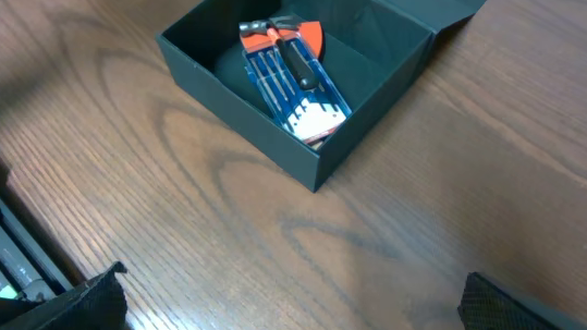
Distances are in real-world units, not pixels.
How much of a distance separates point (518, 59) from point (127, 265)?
0.49 m

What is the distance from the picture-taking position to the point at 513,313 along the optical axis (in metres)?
0.07

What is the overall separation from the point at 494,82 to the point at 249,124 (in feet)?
0.98

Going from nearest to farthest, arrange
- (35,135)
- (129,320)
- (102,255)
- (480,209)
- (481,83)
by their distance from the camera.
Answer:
(129,320) → (102,255) → (480,209) → (35,135) → (481,83)

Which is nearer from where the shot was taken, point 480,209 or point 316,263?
point 316,263

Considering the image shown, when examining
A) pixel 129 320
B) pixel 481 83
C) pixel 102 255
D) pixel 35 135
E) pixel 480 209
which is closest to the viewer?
pixel 129 320

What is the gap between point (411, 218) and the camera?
339 millimetres

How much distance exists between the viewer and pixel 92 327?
0.08 m

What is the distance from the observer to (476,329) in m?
0.09

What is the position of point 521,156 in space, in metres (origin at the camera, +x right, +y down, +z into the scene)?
(0.240, -0.009, 0.373)

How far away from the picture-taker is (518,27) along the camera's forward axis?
0.46 m

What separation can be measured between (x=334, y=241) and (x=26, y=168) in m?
0.32

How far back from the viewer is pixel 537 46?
44.5cm

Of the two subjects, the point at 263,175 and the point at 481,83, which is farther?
the point at 481,83

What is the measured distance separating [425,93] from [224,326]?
323 mm

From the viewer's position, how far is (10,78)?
0.40 metres

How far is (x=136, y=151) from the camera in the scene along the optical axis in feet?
1.19

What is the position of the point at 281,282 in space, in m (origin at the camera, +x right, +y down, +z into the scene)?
(-0.011, 0.104, 0.309)

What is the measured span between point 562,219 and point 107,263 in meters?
0.43

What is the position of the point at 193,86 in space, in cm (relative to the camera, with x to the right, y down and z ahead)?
(-10.2, -7.9, 35.9)

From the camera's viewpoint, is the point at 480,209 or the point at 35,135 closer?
the point at 480,209

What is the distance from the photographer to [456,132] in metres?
0.38

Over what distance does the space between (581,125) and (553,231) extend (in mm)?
140
